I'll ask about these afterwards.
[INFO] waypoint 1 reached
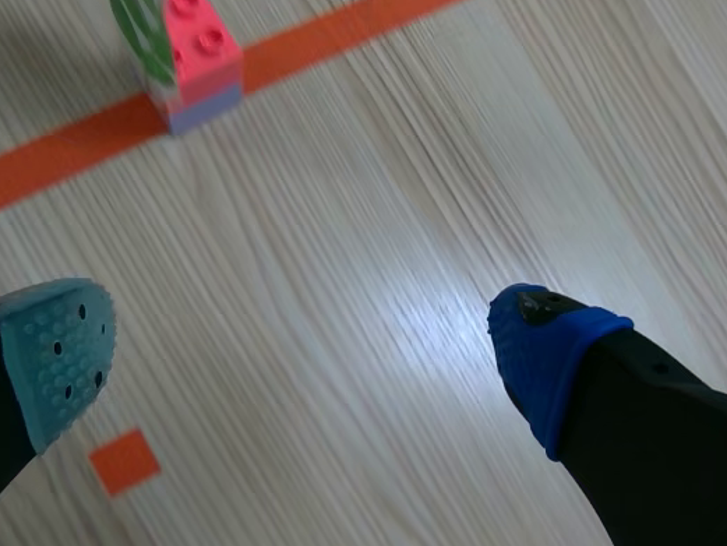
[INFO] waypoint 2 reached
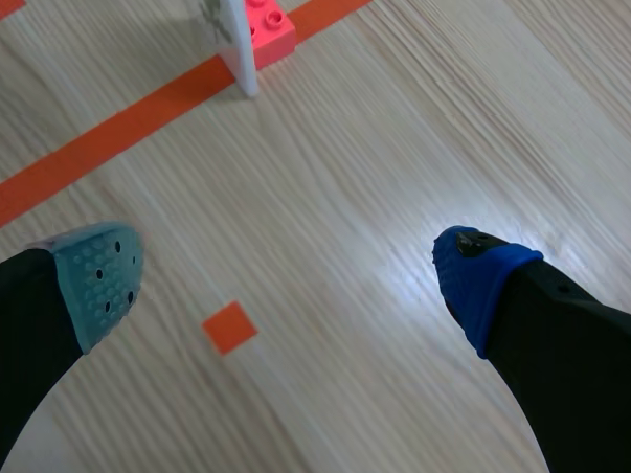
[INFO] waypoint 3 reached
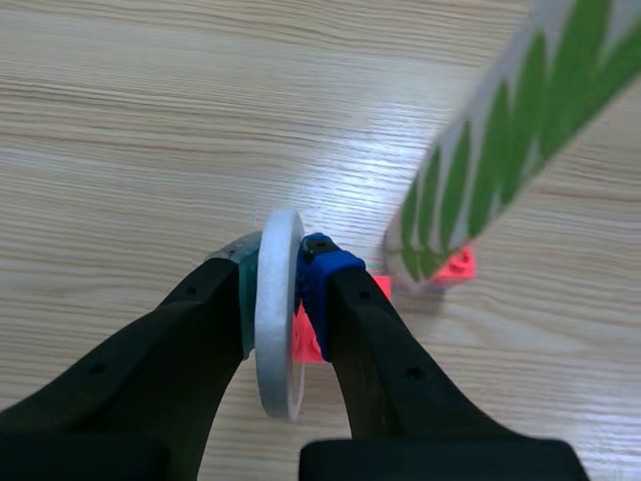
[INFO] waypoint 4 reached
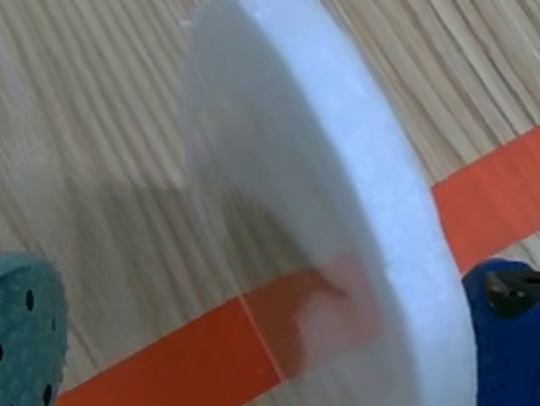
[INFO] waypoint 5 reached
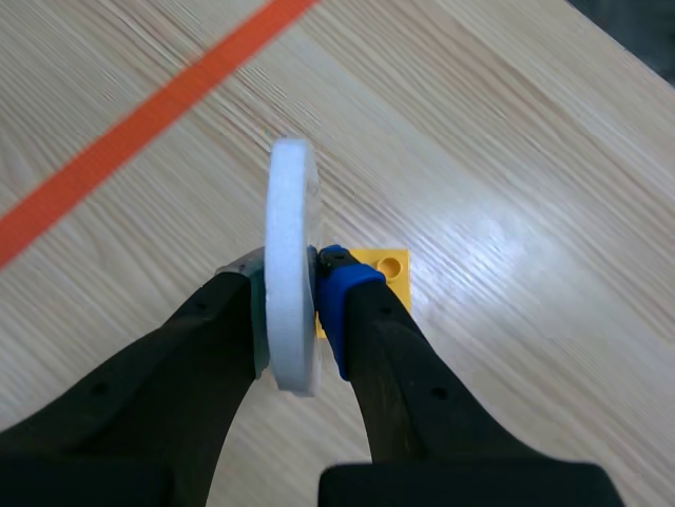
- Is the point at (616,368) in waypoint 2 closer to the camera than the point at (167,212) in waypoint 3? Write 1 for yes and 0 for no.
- 1
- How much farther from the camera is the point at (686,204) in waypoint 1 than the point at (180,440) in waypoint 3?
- 0.201 meters
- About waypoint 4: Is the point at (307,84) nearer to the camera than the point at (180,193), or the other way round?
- the point at (307,84)
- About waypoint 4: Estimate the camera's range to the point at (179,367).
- 0.162 meters
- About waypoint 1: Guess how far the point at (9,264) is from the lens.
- 0.205 meters
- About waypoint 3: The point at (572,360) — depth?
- 0.204 meters
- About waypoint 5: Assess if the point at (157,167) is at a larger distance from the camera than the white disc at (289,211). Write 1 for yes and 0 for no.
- 1
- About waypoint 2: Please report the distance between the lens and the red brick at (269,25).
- 0.216 meters
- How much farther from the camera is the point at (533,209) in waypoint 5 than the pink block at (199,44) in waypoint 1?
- 0.049 meters
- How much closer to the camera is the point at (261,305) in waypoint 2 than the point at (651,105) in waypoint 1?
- 0.082 meters
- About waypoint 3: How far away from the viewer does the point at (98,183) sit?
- 0.218 meters
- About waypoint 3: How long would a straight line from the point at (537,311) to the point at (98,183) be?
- 0.252 meters
